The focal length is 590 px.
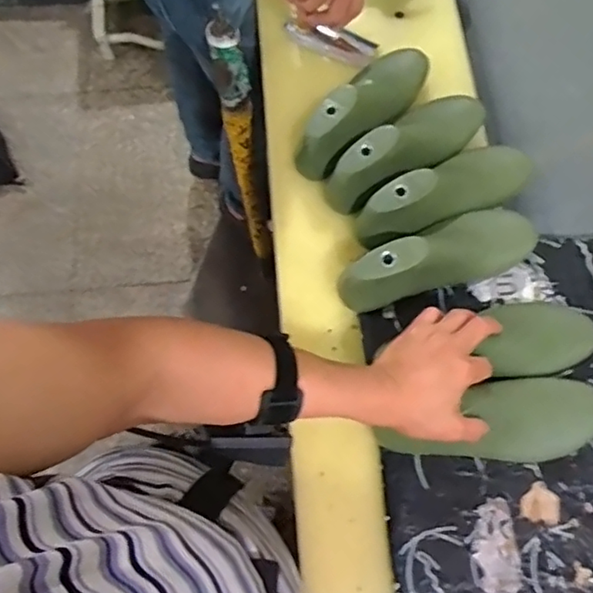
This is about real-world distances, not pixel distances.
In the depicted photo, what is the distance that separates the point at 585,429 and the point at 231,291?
927mm

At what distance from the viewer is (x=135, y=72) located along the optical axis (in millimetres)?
1518

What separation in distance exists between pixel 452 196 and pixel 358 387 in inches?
10.69

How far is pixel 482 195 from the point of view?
0.646 m

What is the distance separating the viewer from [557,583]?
0.532m

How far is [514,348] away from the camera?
1.817 feet

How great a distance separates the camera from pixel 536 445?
1.819ft

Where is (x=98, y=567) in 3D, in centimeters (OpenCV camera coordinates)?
(-7.5, 10.3, 22.3)

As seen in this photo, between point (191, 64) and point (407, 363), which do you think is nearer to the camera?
point (407, 363)

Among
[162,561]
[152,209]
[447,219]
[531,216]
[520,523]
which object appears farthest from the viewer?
[152,209]

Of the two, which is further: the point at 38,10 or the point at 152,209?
the point at 38,10

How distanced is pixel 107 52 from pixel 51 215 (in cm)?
46.8

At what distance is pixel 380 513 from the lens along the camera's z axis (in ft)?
1.853

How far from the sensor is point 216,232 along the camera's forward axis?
55.78 inches

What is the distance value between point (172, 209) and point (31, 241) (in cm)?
38.1

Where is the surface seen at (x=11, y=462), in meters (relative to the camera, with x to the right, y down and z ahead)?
(-0.121, 0.070, 0.248)

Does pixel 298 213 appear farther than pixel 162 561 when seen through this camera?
Yes

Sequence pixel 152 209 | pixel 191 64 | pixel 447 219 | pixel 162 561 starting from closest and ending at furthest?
1. pixel 162 561
2. pixel 447 219
3. pixel 191 64
4. pixel 152 209

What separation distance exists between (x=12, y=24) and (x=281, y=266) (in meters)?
1.386

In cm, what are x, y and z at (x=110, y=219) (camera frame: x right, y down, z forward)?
(-45.1, -18.6, 142.1)

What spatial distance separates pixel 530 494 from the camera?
558 millimetres

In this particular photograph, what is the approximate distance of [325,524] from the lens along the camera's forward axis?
22.69 inches

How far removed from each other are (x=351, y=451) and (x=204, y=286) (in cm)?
87.0
